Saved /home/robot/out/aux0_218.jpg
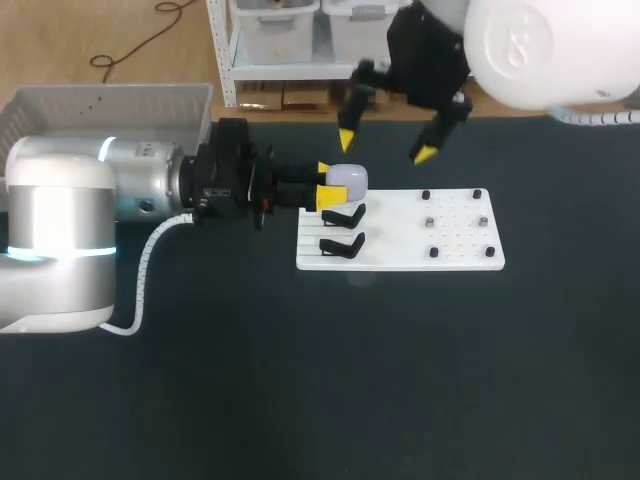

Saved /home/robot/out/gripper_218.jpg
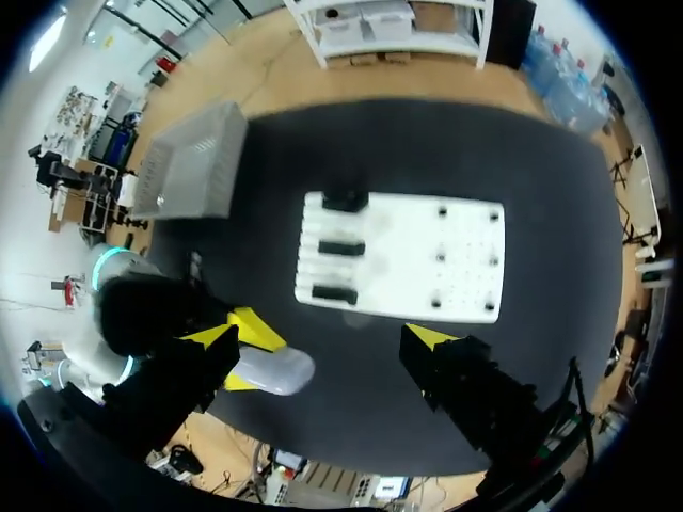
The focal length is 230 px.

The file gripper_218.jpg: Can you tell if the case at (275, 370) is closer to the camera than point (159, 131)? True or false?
True
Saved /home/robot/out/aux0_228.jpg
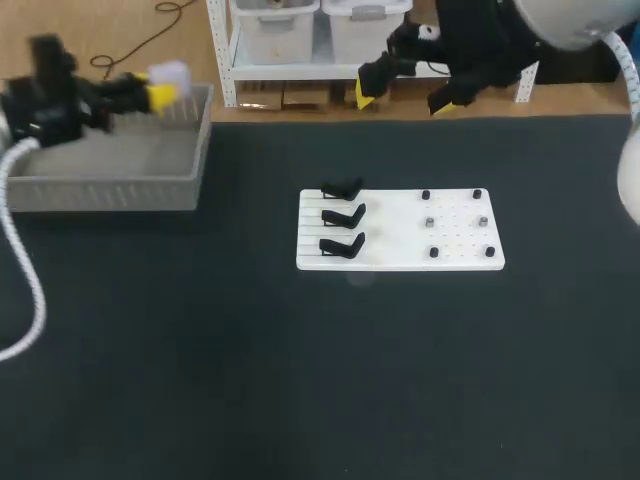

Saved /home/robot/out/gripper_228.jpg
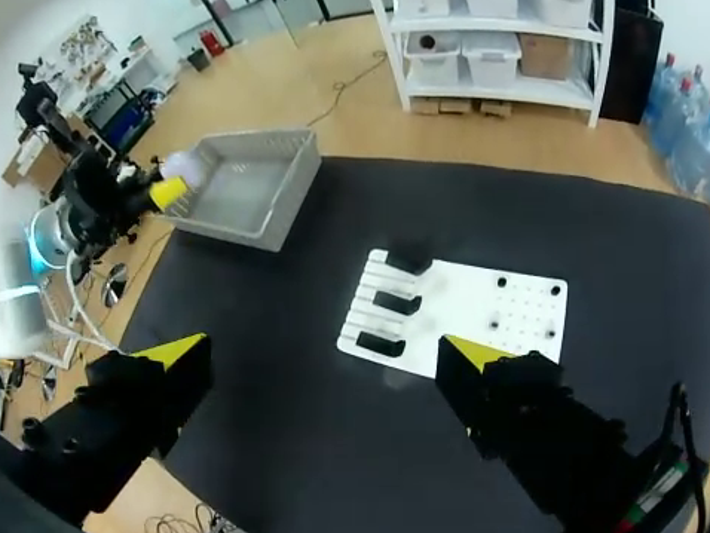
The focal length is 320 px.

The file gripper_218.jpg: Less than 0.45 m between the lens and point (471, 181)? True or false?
True
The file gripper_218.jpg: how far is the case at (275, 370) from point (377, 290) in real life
0.202 m
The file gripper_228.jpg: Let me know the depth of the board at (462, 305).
0.398 m
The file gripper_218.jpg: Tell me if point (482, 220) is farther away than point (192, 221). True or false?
False
